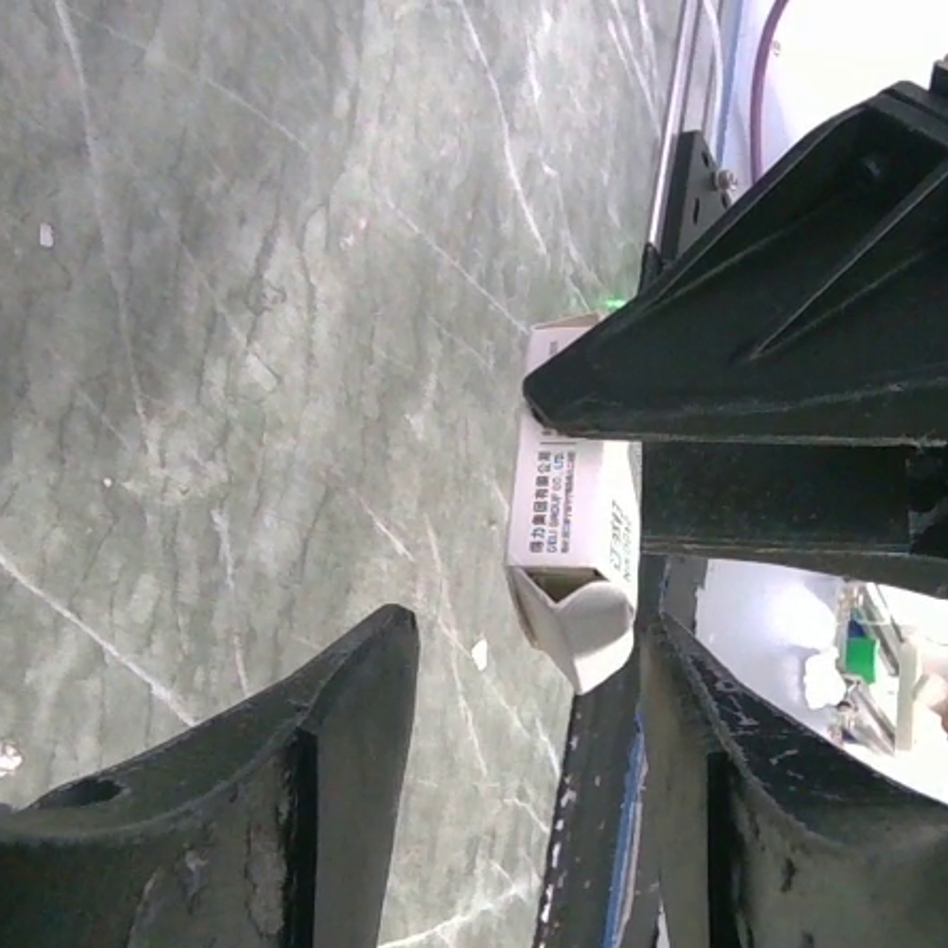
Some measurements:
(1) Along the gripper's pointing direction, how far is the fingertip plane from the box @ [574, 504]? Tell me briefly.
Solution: 1.7 cm or so.
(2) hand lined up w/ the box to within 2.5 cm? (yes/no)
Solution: yes
